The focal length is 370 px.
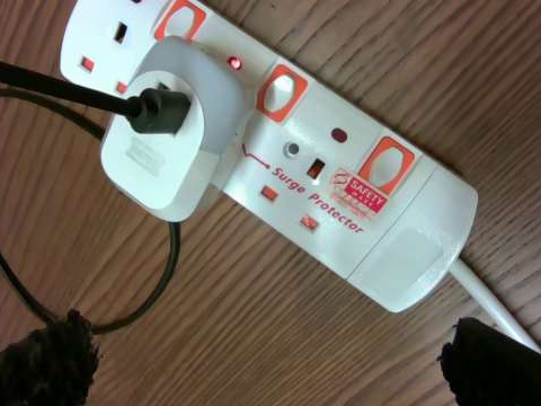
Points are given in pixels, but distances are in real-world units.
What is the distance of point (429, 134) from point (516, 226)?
0.189ft

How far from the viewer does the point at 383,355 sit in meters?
0.200

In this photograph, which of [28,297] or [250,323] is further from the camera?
[28,297]

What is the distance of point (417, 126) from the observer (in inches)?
6.49

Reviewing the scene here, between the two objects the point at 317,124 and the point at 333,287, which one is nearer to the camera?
the point at 317,124

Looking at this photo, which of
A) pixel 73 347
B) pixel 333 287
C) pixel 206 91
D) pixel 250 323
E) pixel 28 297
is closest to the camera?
pixel 73 347

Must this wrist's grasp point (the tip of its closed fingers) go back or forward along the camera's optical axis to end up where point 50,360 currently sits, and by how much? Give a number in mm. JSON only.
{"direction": "back", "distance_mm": 18}

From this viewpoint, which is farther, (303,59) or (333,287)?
(333,287)

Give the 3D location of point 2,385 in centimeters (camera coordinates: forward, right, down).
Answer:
(6.5, -4.7, 3.2)

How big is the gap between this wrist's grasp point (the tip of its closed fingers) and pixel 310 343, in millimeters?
127

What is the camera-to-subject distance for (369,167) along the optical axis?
151mm

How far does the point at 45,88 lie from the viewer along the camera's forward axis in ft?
0.296

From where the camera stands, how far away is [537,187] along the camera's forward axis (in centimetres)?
15.7

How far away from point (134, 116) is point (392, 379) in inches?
7.44

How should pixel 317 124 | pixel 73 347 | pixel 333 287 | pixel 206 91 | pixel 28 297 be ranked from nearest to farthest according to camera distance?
pixel 73 347
pixel 206 91
pixel 317 124
pixel 333 287
pixel 28 297

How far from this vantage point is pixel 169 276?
0.227 meters

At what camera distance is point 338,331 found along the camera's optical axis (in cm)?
20.4

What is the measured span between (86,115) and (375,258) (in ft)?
0.590

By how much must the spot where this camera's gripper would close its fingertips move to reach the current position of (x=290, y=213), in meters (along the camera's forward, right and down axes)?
(0.071, 0.007, -0.029)

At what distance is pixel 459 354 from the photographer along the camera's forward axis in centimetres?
9.2

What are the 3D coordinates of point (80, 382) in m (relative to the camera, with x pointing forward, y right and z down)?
(0.089, -0.046, 0.044)

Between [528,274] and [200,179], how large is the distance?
15.6 cm

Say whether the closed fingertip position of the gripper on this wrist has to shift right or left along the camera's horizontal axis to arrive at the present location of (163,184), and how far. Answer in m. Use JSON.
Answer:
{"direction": "left", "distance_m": 0.042}

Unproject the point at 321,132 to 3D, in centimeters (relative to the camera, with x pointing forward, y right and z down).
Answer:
(15.3, 2.2, -3.0)

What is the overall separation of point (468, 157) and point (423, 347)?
0.335 ft

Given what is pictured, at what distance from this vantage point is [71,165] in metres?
0.227

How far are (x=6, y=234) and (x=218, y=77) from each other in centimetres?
22.4
